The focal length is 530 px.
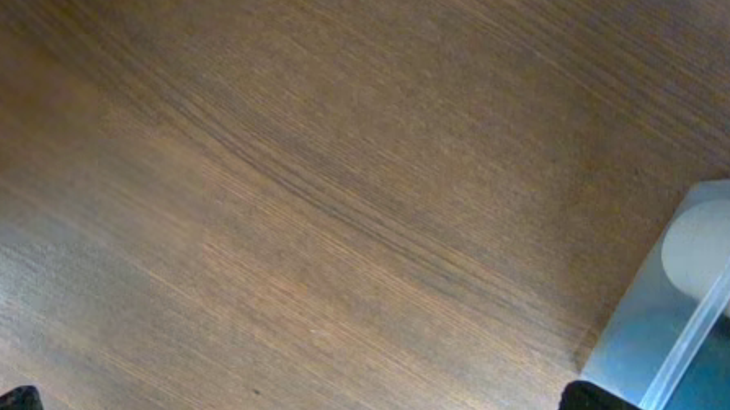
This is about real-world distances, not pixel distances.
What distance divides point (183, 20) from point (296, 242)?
0.178 metres

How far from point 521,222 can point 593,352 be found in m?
0.107

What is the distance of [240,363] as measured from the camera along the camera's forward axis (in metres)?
0.389

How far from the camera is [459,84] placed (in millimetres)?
379

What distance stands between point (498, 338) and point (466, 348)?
0.080 feet

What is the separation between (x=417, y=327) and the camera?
39.0 cm

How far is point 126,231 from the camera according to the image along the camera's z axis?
0.379m

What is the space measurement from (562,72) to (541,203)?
9.0 centimetres

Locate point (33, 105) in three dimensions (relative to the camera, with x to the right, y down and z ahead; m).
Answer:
(-0.246, -0.074, 0.371)

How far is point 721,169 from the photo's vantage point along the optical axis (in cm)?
38.8

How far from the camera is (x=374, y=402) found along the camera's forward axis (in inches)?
15.48

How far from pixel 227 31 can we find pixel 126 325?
0.758 feet

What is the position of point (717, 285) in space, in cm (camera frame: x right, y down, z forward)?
(18.4, 4.2, 29.6)

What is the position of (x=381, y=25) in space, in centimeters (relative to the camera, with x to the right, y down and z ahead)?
(1.0, -12.4, 37.5)

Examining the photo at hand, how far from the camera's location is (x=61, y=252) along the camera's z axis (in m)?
0.379

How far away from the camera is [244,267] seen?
1.258ft

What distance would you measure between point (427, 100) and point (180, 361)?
0.870 ft

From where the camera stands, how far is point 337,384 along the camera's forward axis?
0.392 metres
